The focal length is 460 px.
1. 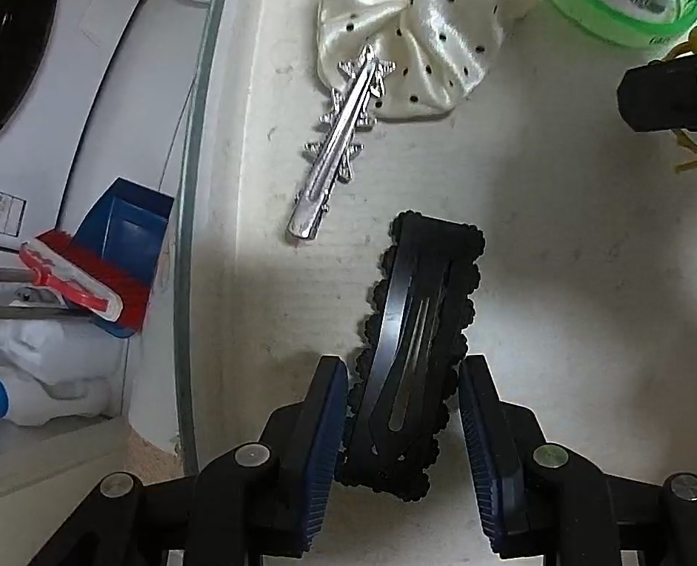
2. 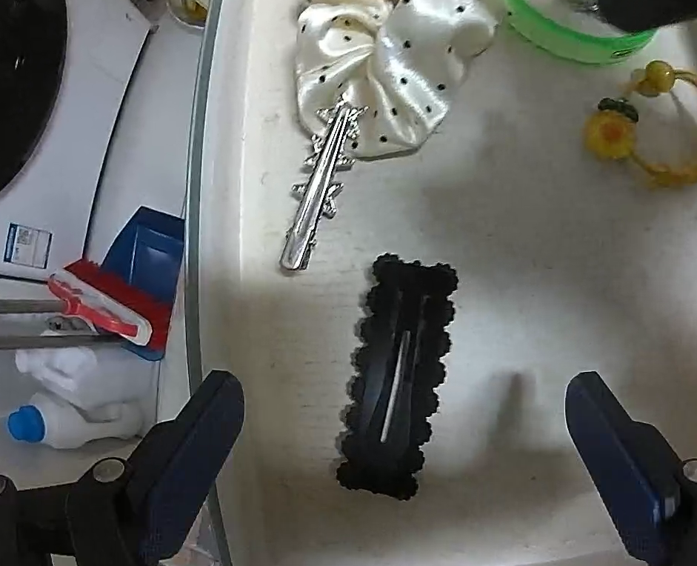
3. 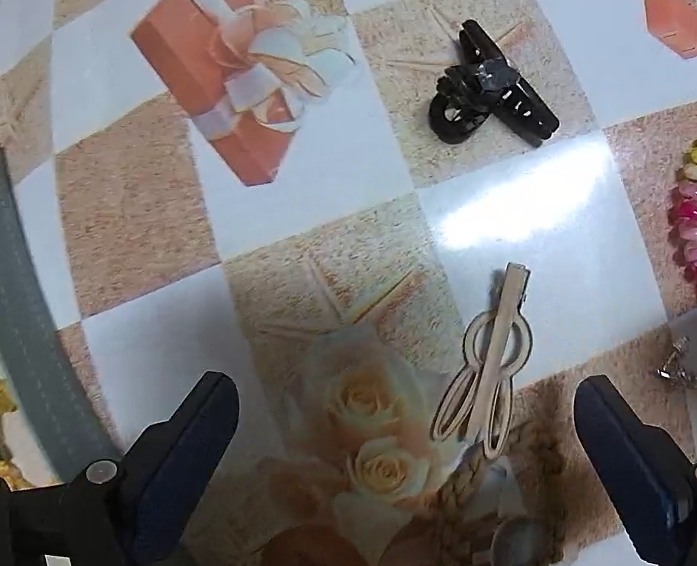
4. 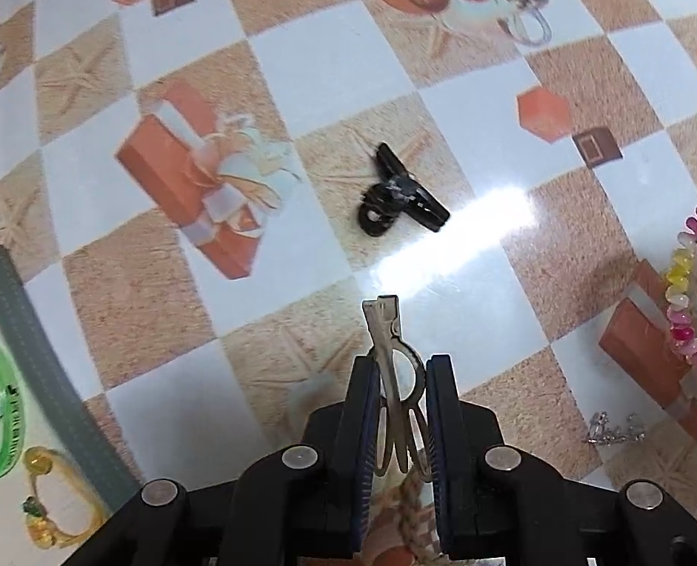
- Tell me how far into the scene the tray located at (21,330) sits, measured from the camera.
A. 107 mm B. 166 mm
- B
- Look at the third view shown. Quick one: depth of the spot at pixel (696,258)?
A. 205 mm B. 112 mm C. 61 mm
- B
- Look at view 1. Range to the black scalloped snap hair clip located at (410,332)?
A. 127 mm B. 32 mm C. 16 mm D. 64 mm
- A
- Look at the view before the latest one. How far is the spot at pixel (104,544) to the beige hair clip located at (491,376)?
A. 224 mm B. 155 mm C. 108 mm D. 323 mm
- C
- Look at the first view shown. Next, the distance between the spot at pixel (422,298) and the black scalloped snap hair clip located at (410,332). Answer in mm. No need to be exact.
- 10 mm
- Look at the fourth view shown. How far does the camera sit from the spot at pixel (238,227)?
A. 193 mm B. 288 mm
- A
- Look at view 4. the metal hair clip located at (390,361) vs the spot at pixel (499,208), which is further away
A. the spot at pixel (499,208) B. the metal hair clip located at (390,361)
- A
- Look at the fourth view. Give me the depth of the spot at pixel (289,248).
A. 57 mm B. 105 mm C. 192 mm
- C
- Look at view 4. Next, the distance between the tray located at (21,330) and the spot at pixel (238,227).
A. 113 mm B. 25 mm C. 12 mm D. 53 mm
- A
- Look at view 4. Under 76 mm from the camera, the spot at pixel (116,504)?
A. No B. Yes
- A
